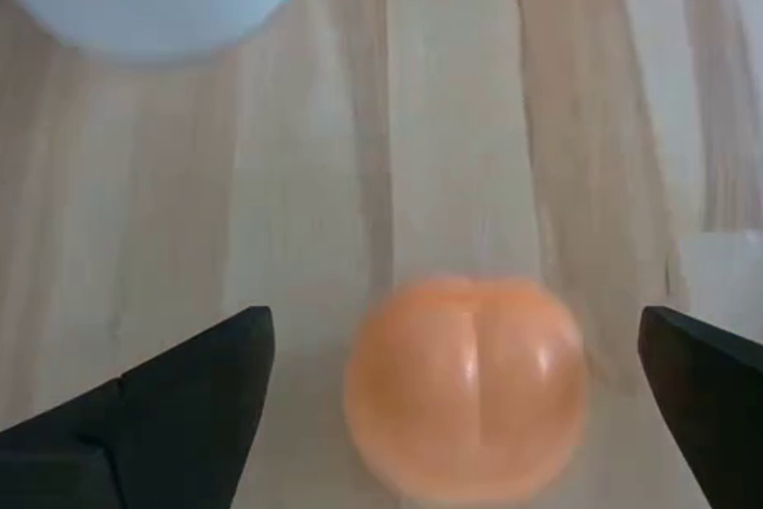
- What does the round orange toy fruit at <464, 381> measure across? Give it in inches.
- 2.0 in, roughly.
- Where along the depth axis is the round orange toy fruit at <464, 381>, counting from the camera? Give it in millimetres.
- Its depth is about 104 mm.
